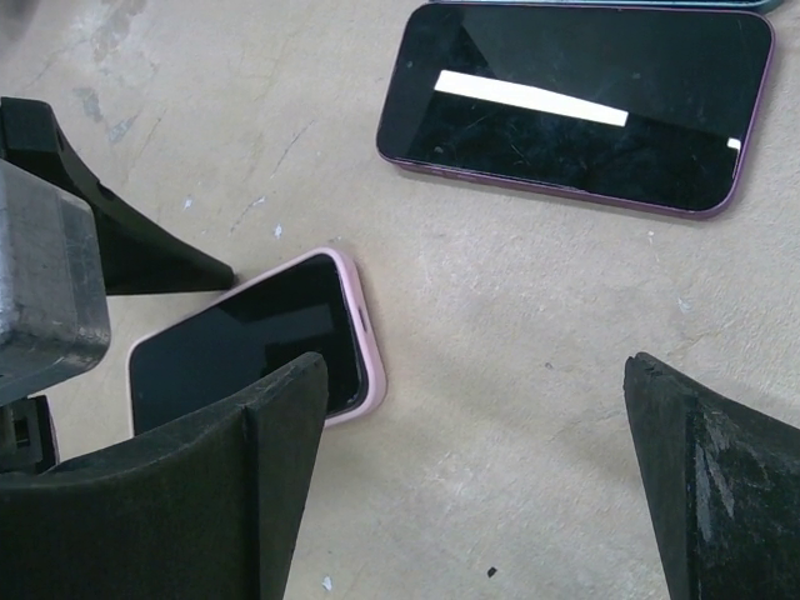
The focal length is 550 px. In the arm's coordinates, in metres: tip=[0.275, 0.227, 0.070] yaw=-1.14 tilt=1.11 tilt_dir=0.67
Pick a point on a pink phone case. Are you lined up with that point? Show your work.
Pink phone case: pixel (344, 263)
Spot straight below the gripper: (547, 371)
Gap right in the picture ≈ -0.086 m
Gap up in the picture ≈ 0.048 m
Picture right, in the arm's axes = (cos(yaw), sin(yaw)) = (cos(-1.14), sin(-1.14)) = (0.418, -0.909)
Picture up, in the arm's axes = (-sin(yaw), cos(yaw)) = (0.909, 0.418)
Move = gap right × picture right + gap up × picture up = -0.086 × (0.418, -0.909) + 0.048 × (0.909, 0.418) = (0.008, 0.098) m
Target = tip + move = (0.275, 0.227) + (0.008, 0.098) = (0.283, 0.325) m
Length of the move = √(0.008² + 0.098²) = 0.098 m
Lined up (within 0.02 m)? 0.098 ≥ 0.02, so no
